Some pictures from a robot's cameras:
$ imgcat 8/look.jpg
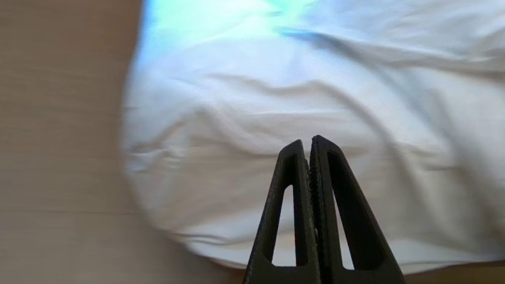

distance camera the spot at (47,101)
119.6cm.
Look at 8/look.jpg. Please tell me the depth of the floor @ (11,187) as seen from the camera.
93.5cm.
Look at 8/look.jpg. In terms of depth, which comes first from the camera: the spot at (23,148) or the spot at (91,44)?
The spot at (23,148).
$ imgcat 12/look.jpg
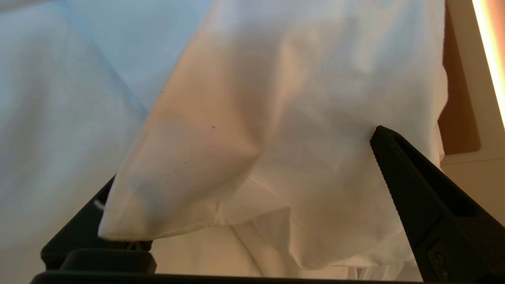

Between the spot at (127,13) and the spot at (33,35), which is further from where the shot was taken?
The spot at (127,13).
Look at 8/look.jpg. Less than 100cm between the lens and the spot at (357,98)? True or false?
True.
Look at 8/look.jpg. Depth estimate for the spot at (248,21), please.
55.9cm.
